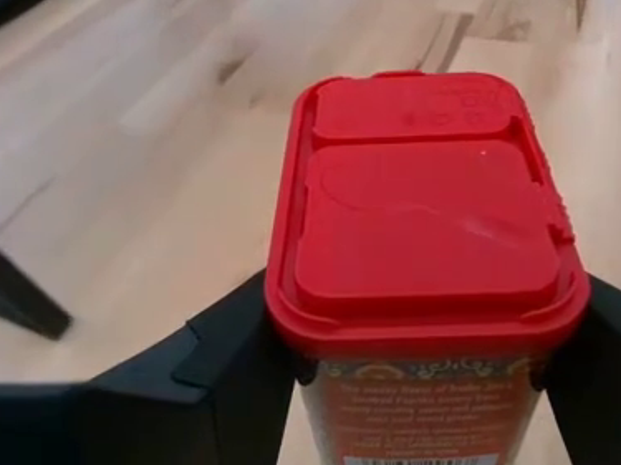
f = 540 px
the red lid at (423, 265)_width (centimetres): 4
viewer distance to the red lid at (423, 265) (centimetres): 7
